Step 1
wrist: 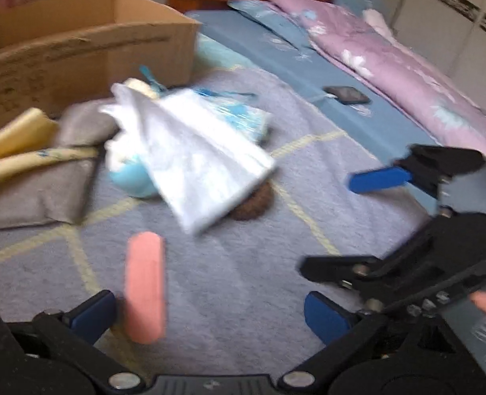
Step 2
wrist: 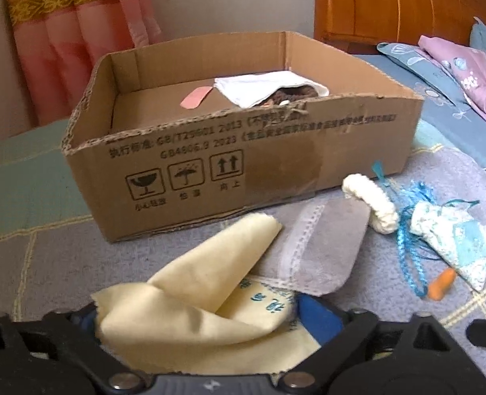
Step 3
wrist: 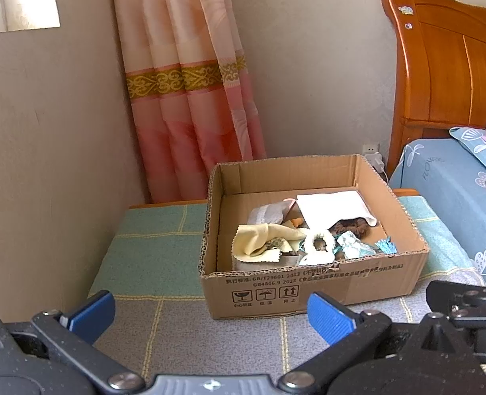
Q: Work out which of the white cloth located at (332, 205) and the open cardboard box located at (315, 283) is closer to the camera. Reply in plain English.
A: The closer one is the open cardboard box.
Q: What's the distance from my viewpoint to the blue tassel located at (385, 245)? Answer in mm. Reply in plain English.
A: I'd estimate 359mm.
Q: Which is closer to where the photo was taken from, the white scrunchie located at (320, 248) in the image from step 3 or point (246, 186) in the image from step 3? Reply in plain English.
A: The nearer one is the white scrunchie located at (320, 248) in the image from step 3.
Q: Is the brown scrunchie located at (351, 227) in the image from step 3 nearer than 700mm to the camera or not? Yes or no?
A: Yes
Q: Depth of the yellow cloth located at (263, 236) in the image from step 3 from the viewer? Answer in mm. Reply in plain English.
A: Depth: 343mm.
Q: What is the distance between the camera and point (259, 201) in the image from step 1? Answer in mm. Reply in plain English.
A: It's roughly 200mm from the lens.
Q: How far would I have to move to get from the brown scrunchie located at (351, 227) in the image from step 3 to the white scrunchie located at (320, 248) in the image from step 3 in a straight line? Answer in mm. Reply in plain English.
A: Around 56mm, point to point.
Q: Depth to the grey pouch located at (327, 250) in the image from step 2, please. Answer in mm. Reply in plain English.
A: About 145mm from the camera.
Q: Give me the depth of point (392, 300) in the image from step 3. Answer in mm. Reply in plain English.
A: Close to 315mm.
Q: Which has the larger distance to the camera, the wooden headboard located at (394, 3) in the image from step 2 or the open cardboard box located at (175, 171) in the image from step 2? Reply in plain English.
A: I'd go with the wooden headboard.
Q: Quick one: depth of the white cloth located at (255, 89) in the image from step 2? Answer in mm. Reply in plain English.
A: Roughly 308mm from the viewpoint.
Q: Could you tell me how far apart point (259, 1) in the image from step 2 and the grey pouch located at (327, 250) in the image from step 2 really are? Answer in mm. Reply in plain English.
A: Close to 1069mm.
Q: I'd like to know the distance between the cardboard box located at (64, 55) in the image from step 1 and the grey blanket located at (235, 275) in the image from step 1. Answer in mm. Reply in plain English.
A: Looks like 214mm.
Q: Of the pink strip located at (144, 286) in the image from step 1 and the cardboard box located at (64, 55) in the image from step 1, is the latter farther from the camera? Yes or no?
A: Yes
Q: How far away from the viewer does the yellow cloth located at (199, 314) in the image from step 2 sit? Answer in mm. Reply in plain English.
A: The yellow cloth located at (199, 314) in the image from step 2 sits about 110mm away.
